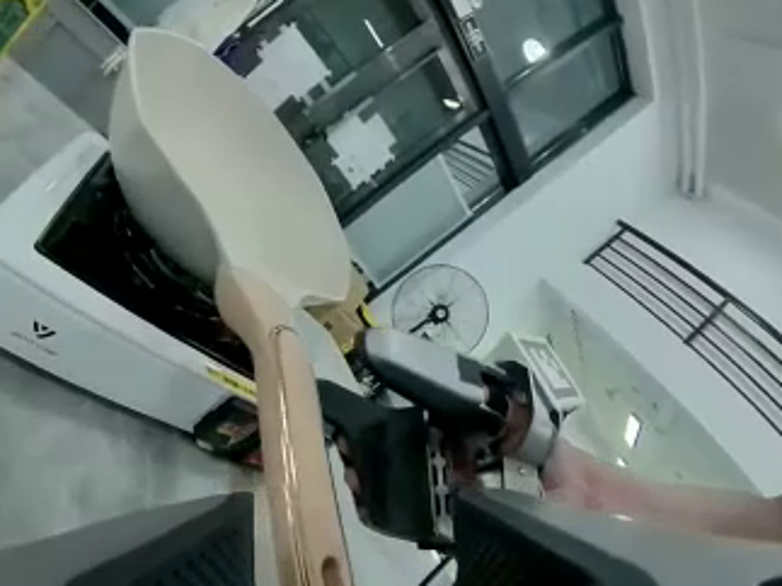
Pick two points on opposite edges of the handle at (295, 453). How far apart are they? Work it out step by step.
Real span ≈ 2.7 cm
Endpoints: (262, 461), (325, 447)
Span in pixels = √((325 - 262)² + (461 - 447)²) = 65 px
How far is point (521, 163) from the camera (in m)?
3.314
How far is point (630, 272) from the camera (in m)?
3.462
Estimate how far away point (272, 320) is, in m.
0.190
